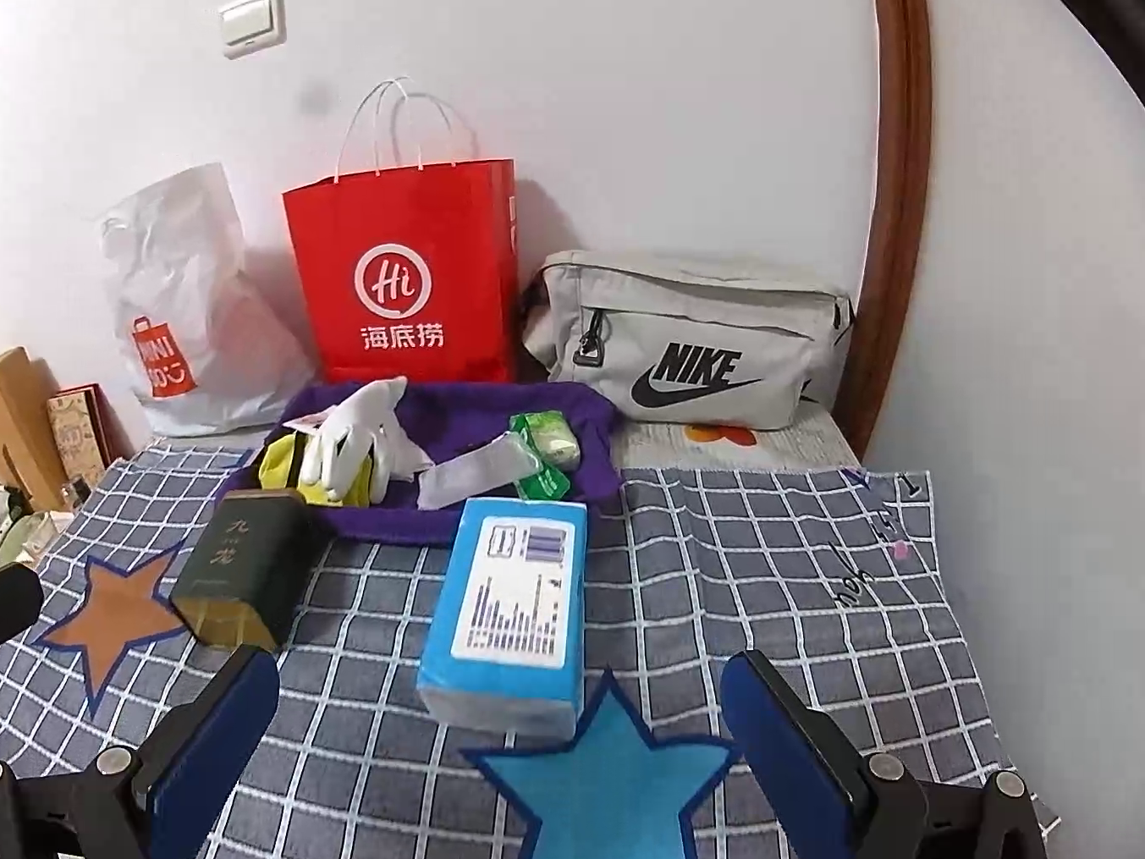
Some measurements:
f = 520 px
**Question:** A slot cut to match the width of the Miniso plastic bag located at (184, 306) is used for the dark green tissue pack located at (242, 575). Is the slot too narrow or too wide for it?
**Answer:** too wide

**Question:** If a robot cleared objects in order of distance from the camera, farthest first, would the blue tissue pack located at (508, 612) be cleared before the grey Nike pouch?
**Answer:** no

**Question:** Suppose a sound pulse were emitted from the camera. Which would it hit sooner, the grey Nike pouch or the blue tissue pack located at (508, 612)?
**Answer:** the blue tissue pack

